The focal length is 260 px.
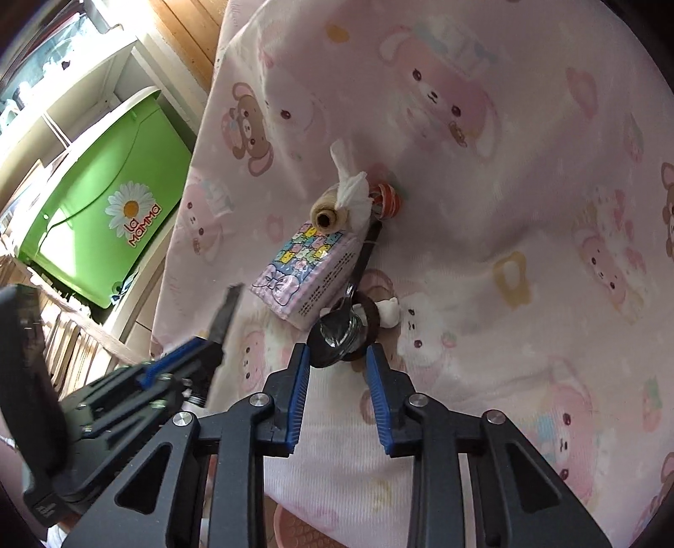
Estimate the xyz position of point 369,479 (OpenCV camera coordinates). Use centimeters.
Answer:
(1.7, 10.0, 10.5)

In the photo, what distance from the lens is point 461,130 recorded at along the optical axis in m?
0.12

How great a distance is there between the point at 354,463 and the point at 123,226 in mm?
540

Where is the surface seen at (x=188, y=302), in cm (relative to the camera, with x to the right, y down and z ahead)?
(-15.5, 1.9, 24.0)

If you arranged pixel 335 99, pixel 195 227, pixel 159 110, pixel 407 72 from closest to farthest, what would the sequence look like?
pixel 407 72 < pixel 335 99 < pixel 195 227 < pixel 159 110

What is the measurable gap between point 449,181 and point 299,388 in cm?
14.2

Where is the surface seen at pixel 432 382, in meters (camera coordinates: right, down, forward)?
(0.048, 0.050, 0.118)

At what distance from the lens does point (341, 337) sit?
134 mm

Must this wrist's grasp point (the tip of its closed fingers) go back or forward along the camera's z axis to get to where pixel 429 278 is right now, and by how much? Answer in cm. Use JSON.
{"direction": "forward", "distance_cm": 2.5}

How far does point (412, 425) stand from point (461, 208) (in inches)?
5.08

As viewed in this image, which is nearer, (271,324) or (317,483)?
(317,483)

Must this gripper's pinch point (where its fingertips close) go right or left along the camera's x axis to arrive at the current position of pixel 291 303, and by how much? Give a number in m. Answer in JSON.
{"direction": "left", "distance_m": 0.029}

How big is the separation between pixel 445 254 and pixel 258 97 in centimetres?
20.2

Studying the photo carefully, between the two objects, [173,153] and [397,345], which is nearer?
[397,345]

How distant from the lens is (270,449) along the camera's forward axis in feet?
0.21

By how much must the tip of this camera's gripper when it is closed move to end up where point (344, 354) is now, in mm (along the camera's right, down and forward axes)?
(3, 1, 4)

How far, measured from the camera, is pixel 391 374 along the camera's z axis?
95 millimetres

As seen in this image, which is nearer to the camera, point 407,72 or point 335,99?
point 407,72

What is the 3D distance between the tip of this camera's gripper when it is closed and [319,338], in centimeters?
1.6

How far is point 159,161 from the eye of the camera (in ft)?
1.33

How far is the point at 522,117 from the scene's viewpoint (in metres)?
0.09

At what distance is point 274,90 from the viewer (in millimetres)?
124

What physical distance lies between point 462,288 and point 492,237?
0.126 feet

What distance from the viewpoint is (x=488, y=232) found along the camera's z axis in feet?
0.45

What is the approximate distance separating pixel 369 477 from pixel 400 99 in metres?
0.21

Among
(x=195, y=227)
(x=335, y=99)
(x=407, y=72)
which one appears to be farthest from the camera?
(x=195, y=227)

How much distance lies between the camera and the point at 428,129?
12.5 cm
